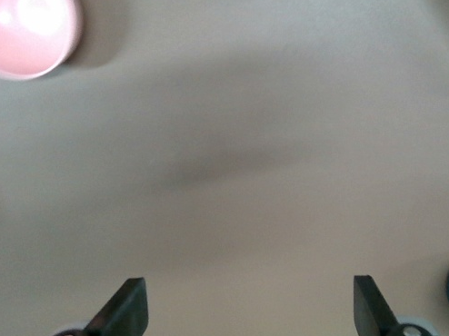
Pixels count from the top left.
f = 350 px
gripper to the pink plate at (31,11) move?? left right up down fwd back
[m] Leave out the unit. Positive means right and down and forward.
-0.266, -0.194, +0.263
